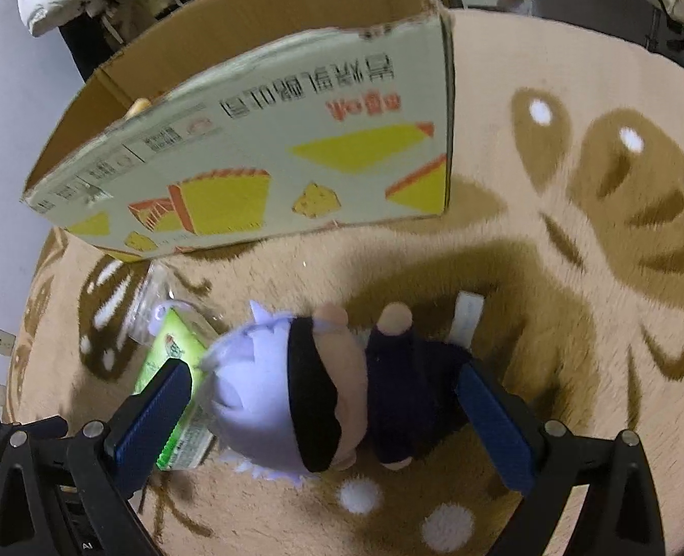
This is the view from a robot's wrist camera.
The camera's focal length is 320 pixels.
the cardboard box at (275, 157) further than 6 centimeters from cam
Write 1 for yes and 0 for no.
1
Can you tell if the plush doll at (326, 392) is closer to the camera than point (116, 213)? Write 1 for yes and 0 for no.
1
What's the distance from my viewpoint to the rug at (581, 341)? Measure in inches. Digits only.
4.6
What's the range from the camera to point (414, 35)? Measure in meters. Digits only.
0.066
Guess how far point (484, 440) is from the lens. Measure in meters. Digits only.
0.083
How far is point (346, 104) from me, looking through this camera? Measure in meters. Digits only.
0.091
